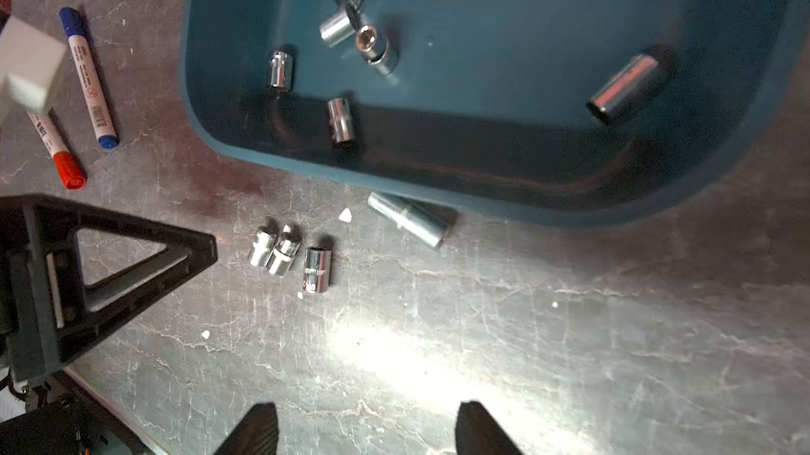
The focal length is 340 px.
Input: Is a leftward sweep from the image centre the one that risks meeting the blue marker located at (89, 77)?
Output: yes
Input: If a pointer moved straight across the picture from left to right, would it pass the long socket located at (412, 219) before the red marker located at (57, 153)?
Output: no
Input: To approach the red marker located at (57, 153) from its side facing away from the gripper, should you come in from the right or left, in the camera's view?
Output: left
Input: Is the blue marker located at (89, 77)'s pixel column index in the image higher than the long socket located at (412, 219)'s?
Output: no
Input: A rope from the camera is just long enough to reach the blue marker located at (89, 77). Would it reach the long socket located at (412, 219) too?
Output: yes
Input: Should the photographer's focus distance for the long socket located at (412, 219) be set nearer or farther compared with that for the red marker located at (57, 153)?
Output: nearer
